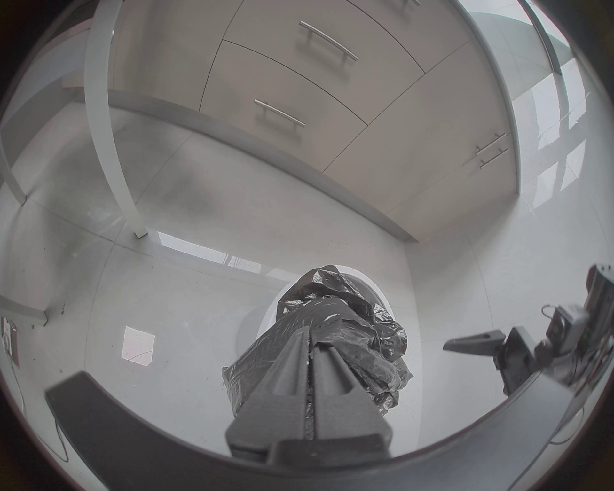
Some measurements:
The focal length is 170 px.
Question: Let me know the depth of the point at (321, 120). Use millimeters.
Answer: 401

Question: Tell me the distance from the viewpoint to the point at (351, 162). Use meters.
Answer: 0.517

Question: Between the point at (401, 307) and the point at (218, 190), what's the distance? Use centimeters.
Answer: 91.8

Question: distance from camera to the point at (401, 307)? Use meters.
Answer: 0.732

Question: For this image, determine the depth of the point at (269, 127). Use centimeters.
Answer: 42.0

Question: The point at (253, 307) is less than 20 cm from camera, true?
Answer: No.

